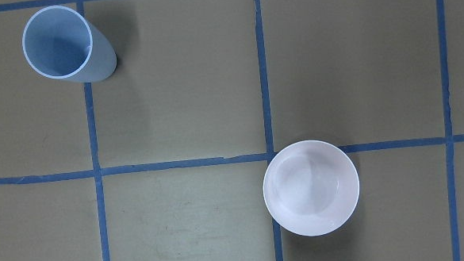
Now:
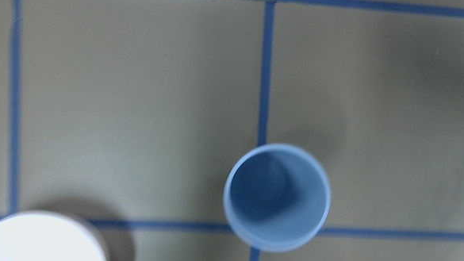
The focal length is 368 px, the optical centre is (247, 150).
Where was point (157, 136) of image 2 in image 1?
[367, 78]
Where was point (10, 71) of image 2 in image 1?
[258, 47]
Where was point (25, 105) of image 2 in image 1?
[271, 70]
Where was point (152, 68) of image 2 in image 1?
[357, 28]
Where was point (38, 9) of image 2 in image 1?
[271, 0]
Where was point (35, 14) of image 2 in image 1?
[270, 4]
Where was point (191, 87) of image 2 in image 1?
[387, 37]
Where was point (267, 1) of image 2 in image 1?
out of view
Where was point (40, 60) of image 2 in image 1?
[277, 36]
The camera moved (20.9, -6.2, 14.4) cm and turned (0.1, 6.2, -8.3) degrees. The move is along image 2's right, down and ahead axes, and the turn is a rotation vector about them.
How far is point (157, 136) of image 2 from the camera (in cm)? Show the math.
Same point in image 1: (367, 78)
Lens distortion: small
With the camera's turn undone = (367, 78) rotated by (-0.1, -6.2, 8.3) degrees = (333, 96)
Shift in x = 333 - 157 = 176 px
Pixels from centre = 333 - 247 = 86 px
Depth = (focal length × move right - pixels from centre × move ahead) / shift = (368 × 20.9 - 86 × 14.4) / 176 = (7691.2 - 1238.4) / 176 = 6452.8 / 176 = 36.7 cm
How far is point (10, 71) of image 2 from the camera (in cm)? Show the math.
Same point in image 1: (258, 47)
Lens distortion: small
With the camera's turn undone = (258, 47) rotated by (-0.1, -6.2, 8.3) degrees = (233, 47)
Shift in x = 233 - 10 = 223 px
Pixels from centre = 233 - 247 = -14 px
Depth = (focal length × move right - pixels from centre × move ahead) / shift = (368 × 20.9 - (-14) × 14.4) / 223 = (7691.2 - (-201.6)) / 223 = 7892.8 / 223 = 35.4 cm
